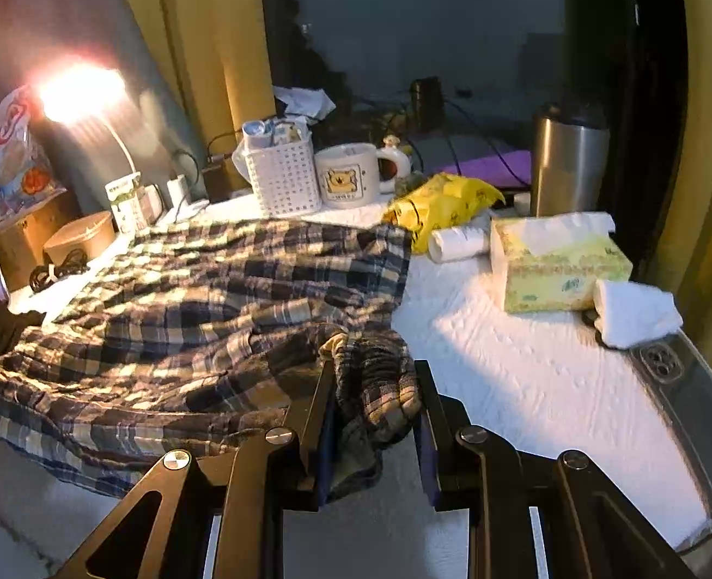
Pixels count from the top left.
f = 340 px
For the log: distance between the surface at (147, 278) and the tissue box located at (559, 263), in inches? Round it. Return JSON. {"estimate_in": 18}
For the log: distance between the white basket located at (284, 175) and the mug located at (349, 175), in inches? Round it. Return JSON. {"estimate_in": 4}
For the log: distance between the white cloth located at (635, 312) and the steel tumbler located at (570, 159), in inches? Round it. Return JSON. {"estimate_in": 6}
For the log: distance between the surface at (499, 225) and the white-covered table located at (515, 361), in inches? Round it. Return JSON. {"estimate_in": 5}
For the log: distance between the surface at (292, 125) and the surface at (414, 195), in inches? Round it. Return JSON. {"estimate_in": 9}
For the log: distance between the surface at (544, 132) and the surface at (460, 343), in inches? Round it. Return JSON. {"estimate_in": 9}
